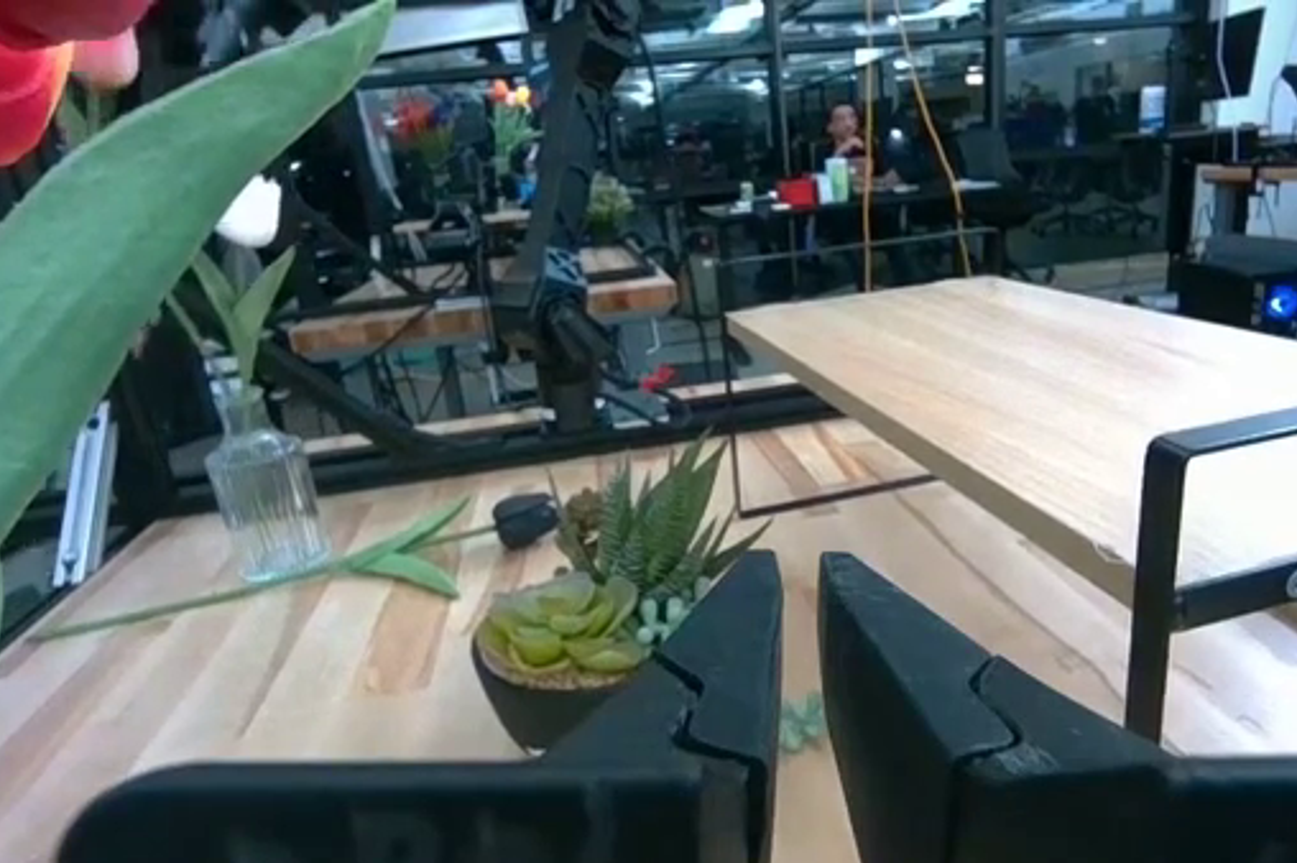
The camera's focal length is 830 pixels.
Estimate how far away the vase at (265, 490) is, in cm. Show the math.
Physical size ≈ 13.5 cm
Opposite edges: (232, 384), (290, 572)
Size in the image = √((290 − 232)² + (572 − 384)²) = 197 px
Depth = focal length × physical size ÷ size in the image = 830 × 13.5 ÷ 197 = 56.9 cm
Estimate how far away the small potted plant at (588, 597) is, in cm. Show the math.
Physical size ≈ 13.9 cm
Opposite edges: (488, 698), (719, 467)
Size in the image = √((719 − 488)² + (698 − 467)²) = 327 px
Depth = focal length × physical size ÷ size in the image = 830 × 13.9 ÷ 327 = 35.3 cm
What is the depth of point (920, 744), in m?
0.067
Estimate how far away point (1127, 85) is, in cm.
366.4
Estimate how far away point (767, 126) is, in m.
3.866
